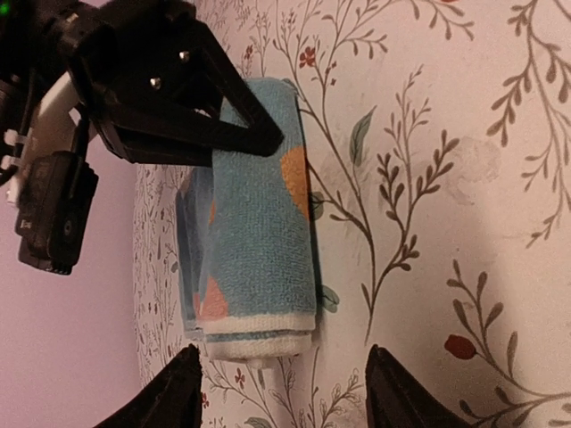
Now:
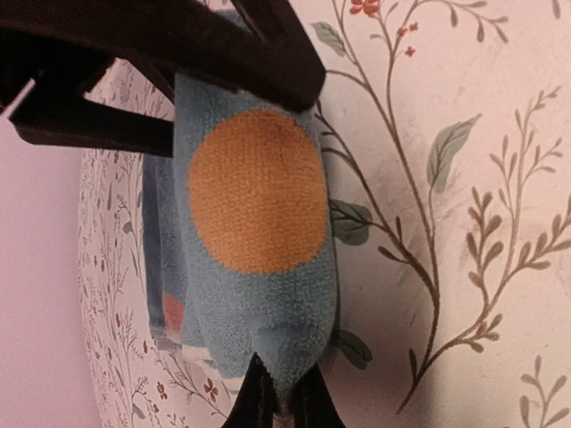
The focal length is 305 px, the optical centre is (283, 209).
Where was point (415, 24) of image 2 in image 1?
[334, 62]
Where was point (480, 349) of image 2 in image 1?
[408, 268]
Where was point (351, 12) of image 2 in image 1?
[300, 66]
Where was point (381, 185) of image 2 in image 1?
[326, 174]
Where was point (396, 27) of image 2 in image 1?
[325, 68]
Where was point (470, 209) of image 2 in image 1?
[378, 168]
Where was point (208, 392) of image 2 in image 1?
[238, 382]
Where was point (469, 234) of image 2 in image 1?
[381, 185]
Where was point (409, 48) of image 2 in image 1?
[333, 79]
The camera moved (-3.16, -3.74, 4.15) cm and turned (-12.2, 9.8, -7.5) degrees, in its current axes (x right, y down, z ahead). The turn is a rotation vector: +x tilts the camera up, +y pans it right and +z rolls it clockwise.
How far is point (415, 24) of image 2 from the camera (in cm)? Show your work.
In image 1: (334, 62)
Lens distortion: too large to triangulate
Estimated depth: about 8.7 cm
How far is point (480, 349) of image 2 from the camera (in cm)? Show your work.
In image 1: (408, 268)
Lens distortion: too large to triangulate
Estimated depth: about 6.8 cm
